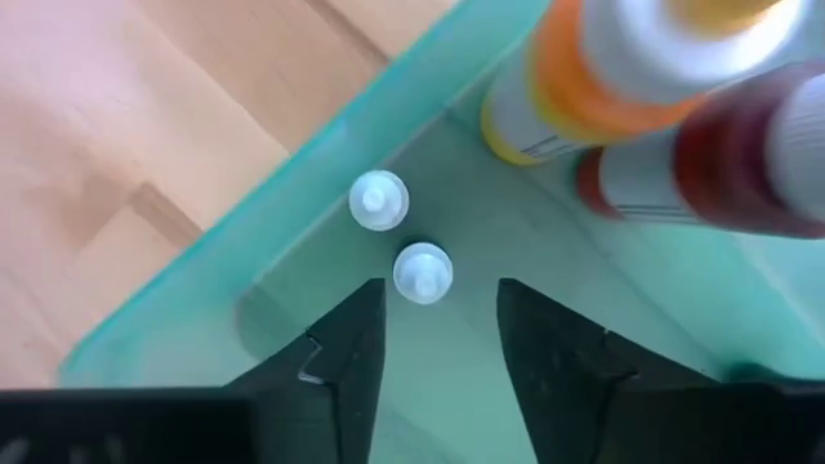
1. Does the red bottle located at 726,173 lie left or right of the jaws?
Right, no doubt.
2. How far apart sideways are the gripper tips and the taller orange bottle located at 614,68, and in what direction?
I'd say 22 millimetres right.
